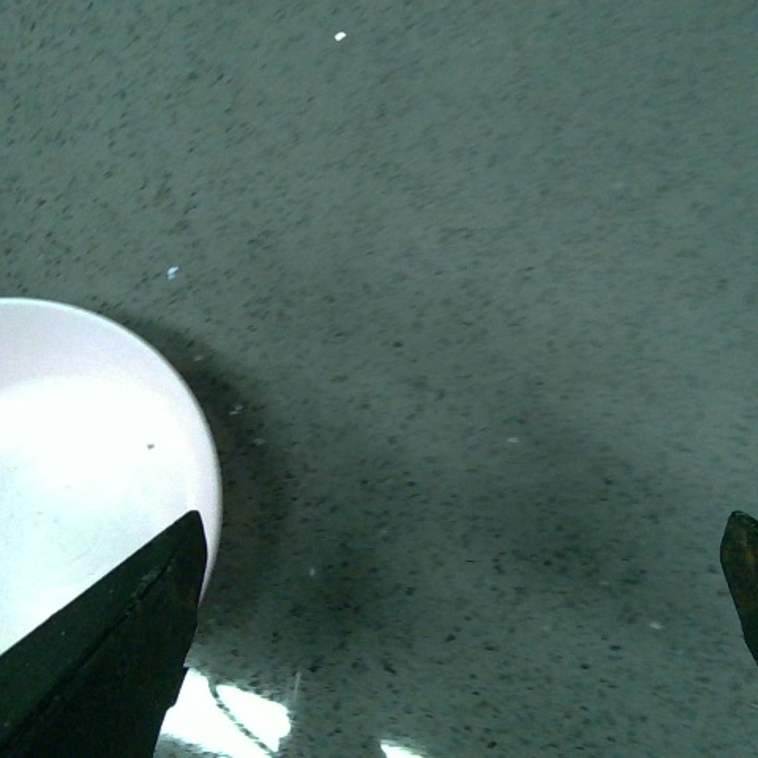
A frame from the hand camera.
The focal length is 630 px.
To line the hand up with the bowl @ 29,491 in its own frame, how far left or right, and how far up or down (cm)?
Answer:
Left by 13.2 cm and down by 6.5 cm.
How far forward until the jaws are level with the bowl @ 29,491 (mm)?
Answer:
86 mm.
